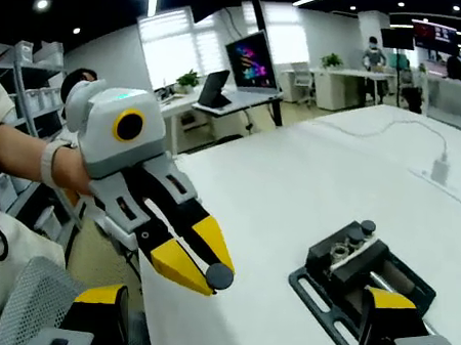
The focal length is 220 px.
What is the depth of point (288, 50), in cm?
384.5
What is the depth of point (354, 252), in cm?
20.3
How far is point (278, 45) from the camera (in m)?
3.737
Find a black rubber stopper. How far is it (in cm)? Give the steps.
Location: (218, 273)
Edge pixels: (206, 276), (233, 276)
Size in the image = 233 - 206 = 27 px
True size: about 1.7 cm
Depth = focal length * true size / size in the image = 220 * 1.7 / 27 = 13.9 cm
